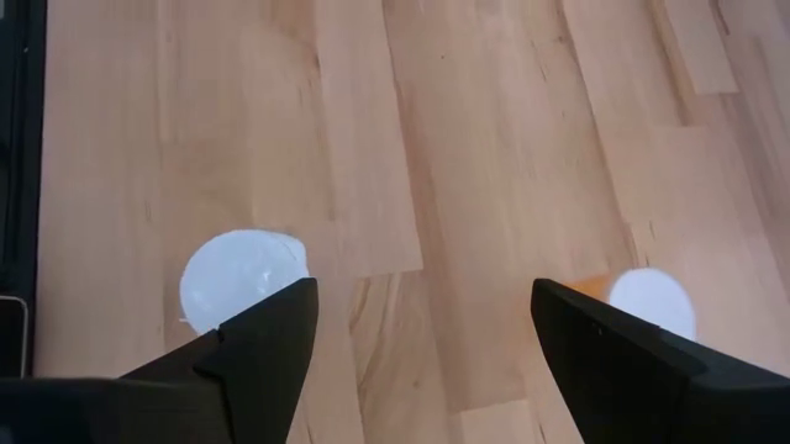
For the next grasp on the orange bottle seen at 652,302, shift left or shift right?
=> Right.
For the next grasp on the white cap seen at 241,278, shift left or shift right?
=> Left.
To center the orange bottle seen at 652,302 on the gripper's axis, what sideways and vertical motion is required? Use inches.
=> It's 4.1 in to the right and 1.5 in down in the gripper's frame.
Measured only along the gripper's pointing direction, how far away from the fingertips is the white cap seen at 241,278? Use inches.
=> 0.8 in or so.
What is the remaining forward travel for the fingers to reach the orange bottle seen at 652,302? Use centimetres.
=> I'd say 5.8 cm.
